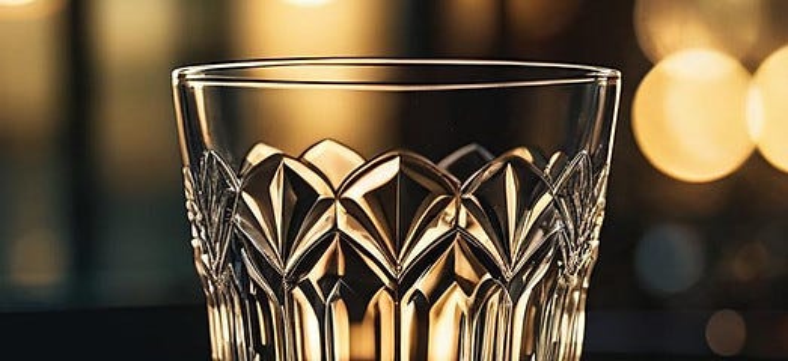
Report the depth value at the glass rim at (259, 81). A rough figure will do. 41 centimeters.
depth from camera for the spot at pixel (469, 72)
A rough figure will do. 45 centimeters.
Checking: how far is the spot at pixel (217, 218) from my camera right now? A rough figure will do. 43 centimeters.
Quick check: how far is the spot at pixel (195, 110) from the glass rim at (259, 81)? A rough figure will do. 2 centimeters.
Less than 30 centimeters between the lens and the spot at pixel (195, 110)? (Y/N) N.
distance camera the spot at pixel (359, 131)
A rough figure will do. 40 centimeters.
